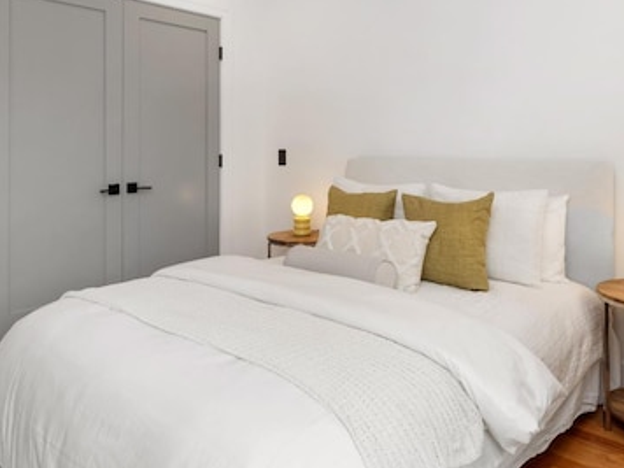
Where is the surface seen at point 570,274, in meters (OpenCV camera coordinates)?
(1.27, 0.20, 2.75)

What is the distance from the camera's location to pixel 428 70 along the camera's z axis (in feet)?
10.9

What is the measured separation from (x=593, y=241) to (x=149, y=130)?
2.72 metres

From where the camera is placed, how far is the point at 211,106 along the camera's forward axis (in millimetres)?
4054

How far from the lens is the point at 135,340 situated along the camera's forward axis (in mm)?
1743

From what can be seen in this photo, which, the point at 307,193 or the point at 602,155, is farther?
the point at 307,193

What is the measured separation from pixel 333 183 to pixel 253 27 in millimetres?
1491

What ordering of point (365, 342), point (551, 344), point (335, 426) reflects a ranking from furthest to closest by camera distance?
1. point (551, 344)
2. point (365, 342)
3. point (335, 426)

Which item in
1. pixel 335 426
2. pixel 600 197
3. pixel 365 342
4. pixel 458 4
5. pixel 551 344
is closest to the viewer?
pixel 335 426

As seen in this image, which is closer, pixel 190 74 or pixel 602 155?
pixel 602 155

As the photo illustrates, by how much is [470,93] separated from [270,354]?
2.18m

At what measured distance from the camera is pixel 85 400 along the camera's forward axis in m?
1.57

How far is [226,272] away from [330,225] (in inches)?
25.6

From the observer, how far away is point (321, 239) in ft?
9.40

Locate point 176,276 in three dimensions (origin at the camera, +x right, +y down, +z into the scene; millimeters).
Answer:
(-582, 179, 2462)

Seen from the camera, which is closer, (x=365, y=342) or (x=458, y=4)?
(x=365, y=342)

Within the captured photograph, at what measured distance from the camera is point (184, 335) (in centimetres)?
175

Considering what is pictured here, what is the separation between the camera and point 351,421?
4.27ft

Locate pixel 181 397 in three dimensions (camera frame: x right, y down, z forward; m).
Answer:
(-0.32, 0.40, 1.40)

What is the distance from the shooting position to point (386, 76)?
3.54m

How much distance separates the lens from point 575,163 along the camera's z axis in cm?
270

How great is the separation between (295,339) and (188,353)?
31cm

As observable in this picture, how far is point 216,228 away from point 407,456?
3033 mm
